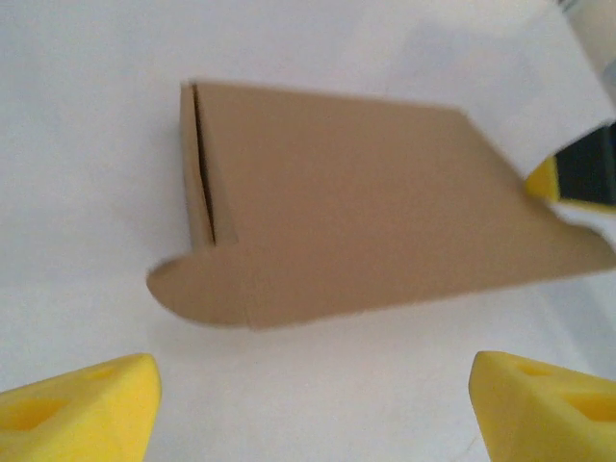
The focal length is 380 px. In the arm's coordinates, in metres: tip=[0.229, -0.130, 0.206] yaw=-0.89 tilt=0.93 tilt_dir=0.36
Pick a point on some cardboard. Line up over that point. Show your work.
Cardboard: pixel (334, 204)
Spot straight below the gripper: (207, 387)
Error right in the picture ≈ 0.052 m
Error up in the picture ≈ 0.103 m
Picture right, in the arm's axes = (cos(yaw), sin(yaw)) = (cos(-0.89), sin(-0.89)) = (0.629, -0.777)
Picture up, in the arm's axes = (-sin(yaw), cos(yaw)) = (0.777, 0.629)
Move = error right × picture right + error up × picture up = 0.052 × (0.629, -0.777) + 0.103 × (0.777, 0.629) = (0.113, 0.024) m
Goal = tip + move = (0.229, -0.130) + (0.113, 0.024) = (0.342, -0.106) m
Length of the move = √(0.113² + 0.024²) = 0.116 m
Lined up before the move (within 0.02 m)? 0.116 ≥ 0.02, so no
